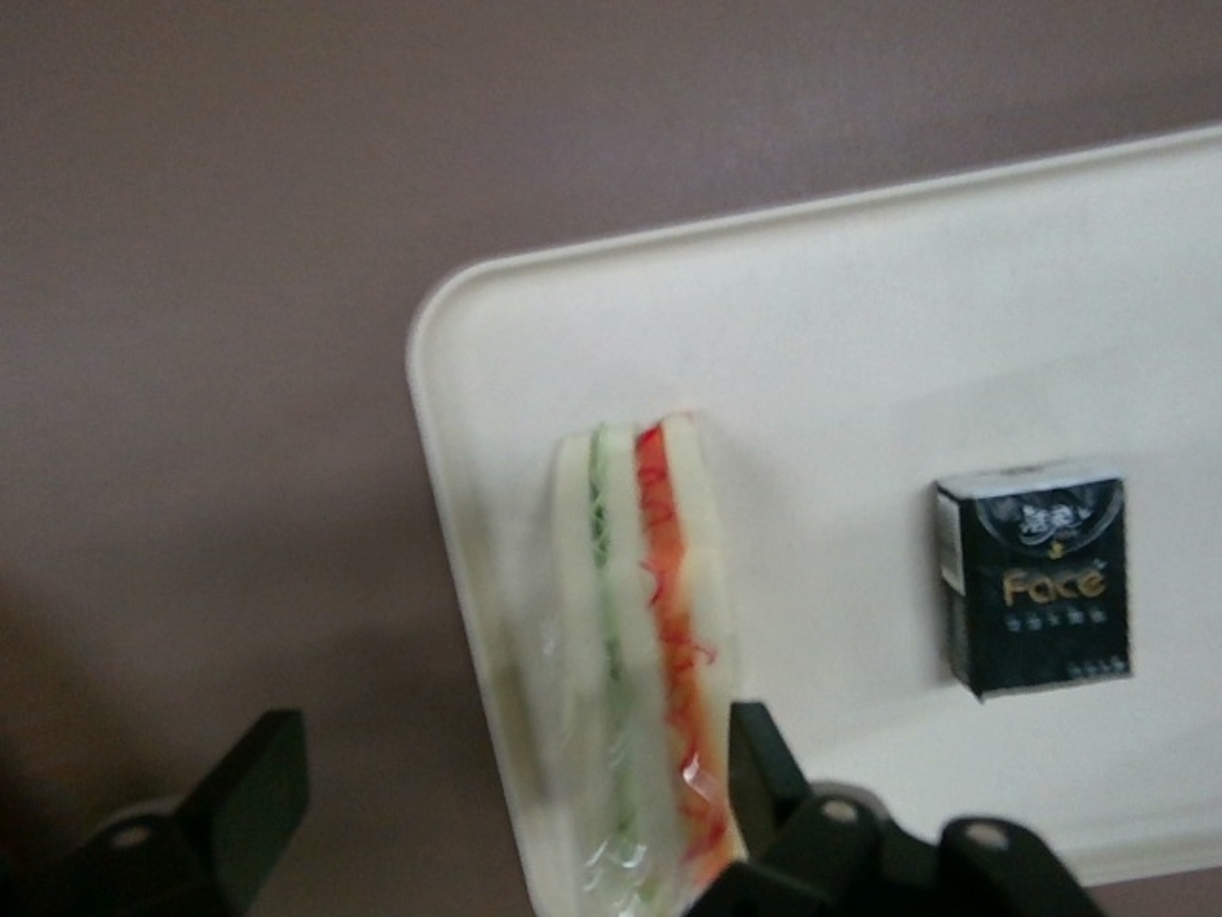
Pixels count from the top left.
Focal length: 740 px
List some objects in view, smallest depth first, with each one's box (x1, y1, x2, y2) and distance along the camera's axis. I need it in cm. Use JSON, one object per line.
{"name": "wrapped sandwich", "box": [550, 415, 737, 917], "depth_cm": 20.5}
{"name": "small black box", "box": [938, 462, 1130, 697], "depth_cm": 24.2}
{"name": "white tray", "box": [409, 128, 1222, 915], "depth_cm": 25.7}

